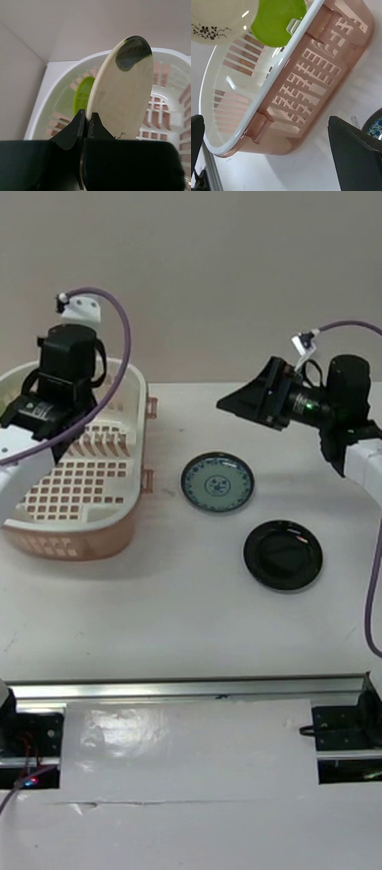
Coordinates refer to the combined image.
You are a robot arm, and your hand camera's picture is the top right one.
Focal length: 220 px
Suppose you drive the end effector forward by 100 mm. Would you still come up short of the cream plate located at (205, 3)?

yes

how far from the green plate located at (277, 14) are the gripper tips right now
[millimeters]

428

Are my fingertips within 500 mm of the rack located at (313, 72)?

yes

